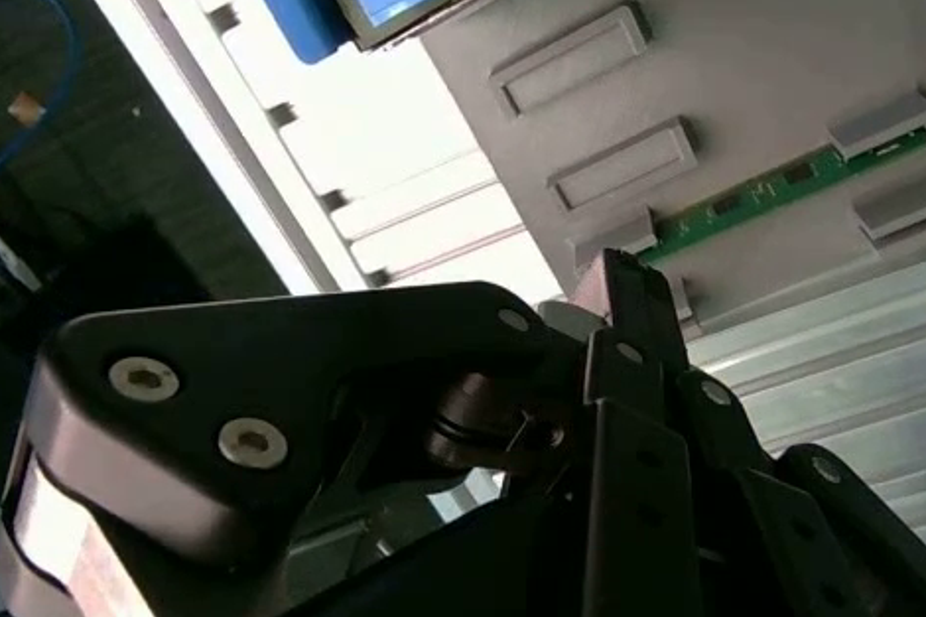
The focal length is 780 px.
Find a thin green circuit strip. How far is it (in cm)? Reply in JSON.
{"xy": [775, 190], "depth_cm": 29.9}
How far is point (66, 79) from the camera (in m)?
1.006
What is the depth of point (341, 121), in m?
0.312
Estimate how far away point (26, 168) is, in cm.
106.5
